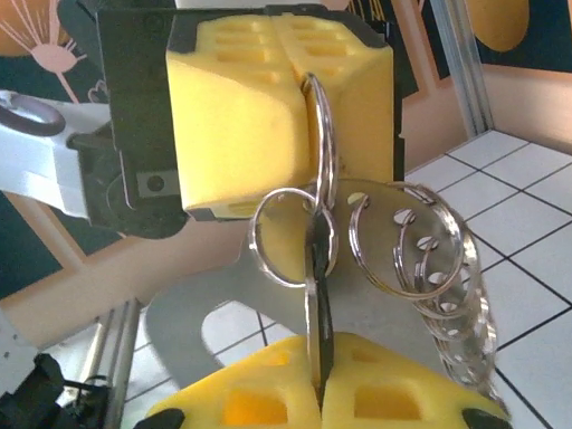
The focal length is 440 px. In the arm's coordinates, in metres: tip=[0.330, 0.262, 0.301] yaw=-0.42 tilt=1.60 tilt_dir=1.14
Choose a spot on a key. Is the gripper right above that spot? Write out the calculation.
Key: pixel (314, 307)
Where the gripper would land: (321, 361)
Error right in the image ≈ 0.006 m
Error up in the image ≈ -0.008 m, ignoring height (the point only appears above the landing spot because of the viewpoint)
Image right, in the arm's axes = (cos(yaw), sin(yaw)) = (cos(-0.42), sin(-0.42)) = (0.913, -0.408)
Image up, in the arm's axes = (-sin(yaw), cos(yaw)) = (0.408, 0.913)
Move = error right * image right + error up * image up = 0.006 * (0.913, -0.408) + (-0.008) * (0.408, 0.913) = (0.002, -0.010) m
Goal = tip + move = (0.330, 0.262) + (0.002, -0.010) = (0.332, 0.252) m
Distance to move = sqrt(0.002^2 + (-0.010)^2) = 0.010 m
Lined up (within 0.02 m)? 0.010 < 0.02, so yes
